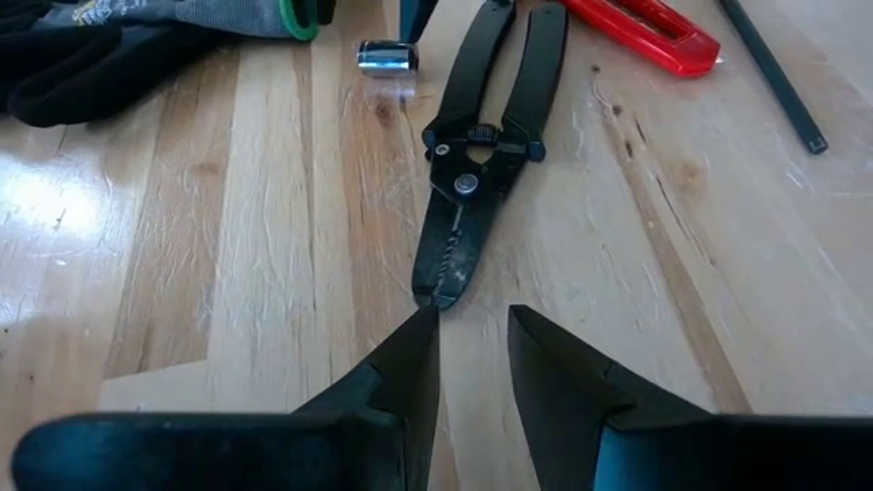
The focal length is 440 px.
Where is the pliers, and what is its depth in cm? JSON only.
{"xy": [471, 205], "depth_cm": 16.6}
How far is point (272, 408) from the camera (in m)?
0.151
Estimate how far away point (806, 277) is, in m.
0.140
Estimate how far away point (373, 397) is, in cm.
6.2
